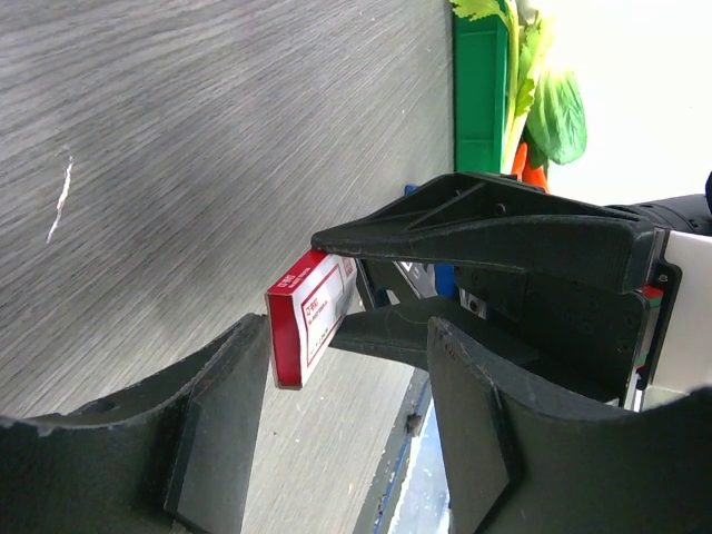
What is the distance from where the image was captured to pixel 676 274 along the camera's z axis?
0.474 feet

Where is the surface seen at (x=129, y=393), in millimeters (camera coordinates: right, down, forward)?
(-42, 23, 80)

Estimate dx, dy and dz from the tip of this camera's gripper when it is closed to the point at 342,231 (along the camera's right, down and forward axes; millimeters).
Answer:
(-3, -34, 39)

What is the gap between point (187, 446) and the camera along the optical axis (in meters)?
0.073

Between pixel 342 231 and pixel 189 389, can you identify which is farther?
pixel 342 231

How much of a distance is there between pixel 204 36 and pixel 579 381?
19.6 cm

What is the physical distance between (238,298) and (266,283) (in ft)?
0.072

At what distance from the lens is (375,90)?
1.063 feet

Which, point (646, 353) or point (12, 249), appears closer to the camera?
point (12, 249)

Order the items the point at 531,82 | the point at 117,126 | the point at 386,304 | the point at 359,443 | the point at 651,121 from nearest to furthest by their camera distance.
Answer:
the point at 117,126 < the point at 386,304 < the point at 359,443 < the point at 531,82 < the point at 651,121

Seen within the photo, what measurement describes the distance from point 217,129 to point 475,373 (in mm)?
146

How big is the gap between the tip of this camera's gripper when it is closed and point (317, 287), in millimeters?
26

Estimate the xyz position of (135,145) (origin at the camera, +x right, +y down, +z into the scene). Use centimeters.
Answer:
(-7.5, -4.2, 14.7)

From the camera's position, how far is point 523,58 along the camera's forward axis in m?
0.492

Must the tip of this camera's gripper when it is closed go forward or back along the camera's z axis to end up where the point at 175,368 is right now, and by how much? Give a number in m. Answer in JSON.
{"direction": "back", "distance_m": 0.055}

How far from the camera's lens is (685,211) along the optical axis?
19.8 cm

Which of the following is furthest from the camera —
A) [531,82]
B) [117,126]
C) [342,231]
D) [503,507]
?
[531,82]

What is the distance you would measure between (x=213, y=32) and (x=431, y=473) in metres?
0.658

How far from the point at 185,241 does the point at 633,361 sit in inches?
6.73

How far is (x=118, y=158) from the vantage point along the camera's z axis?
0.142 metres

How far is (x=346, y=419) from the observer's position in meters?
0.345

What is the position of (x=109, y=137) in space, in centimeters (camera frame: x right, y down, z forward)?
(-7.9, -4.2, 13.8)

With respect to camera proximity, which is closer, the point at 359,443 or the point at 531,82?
the point at 359,443

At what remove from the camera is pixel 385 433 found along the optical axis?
447 mm

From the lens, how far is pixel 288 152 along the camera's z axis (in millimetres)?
230

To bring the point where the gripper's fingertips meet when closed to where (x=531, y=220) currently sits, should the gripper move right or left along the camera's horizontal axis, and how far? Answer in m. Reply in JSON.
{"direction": "right", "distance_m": 0.064}

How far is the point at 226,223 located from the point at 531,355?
14.1 cm
